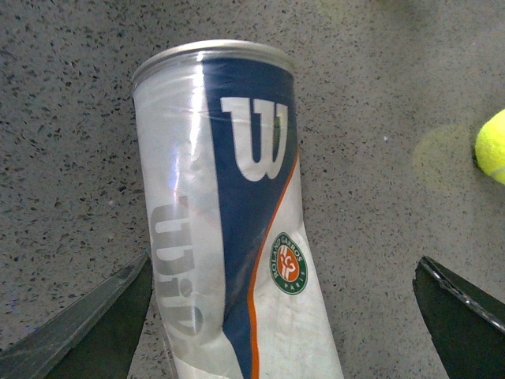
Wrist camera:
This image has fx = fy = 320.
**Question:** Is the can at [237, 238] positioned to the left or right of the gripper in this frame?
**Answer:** left

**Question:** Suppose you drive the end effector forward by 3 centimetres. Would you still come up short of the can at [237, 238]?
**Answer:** no

